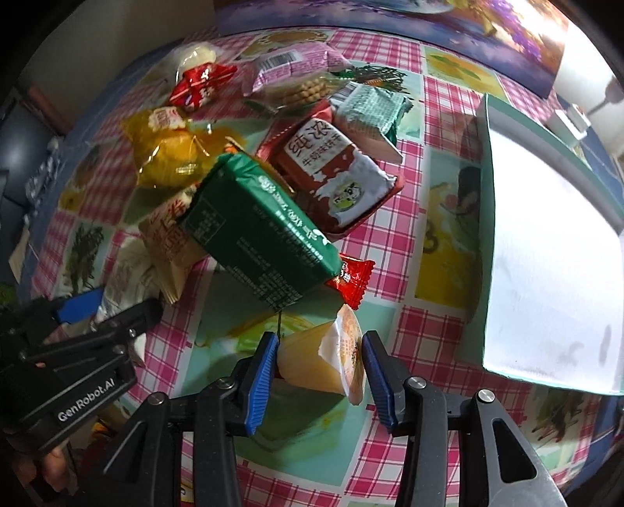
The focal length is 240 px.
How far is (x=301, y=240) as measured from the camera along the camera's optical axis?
98 mm

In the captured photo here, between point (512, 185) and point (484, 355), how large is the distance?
0.470 feet

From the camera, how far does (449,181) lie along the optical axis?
142 mm

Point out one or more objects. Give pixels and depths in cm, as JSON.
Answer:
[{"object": "jelly cup", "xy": [313, 359], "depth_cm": 9.0}]

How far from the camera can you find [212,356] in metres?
0.128

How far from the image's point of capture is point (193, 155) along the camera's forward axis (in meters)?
0.139

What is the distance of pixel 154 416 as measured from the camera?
0.053 metres

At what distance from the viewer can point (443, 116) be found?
0.156 metres

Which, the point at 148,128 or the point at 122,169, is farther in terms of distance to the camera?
the point at 122,169

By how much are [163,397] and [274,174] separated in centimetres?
12.1

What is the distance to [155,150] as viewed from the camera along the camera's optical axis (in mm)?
118

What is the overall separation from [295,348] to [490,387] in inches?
5.00

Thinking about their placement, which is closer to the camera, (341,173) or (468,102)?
(341,173)

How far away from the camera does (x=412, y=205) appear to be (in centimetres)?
14.0

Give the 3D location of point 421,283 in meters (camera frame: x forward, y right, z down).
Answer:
(0.129, 0.061, 0.005)

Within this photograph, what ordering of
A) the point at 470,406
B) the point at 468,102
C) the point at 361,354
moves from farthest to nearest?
the point at 468,102
the point at 361,354
the point at 470,406

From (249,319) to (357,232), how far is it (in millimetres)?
81

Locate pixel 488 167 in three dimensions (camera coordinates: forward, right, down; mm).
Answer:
(117, 115, -71)
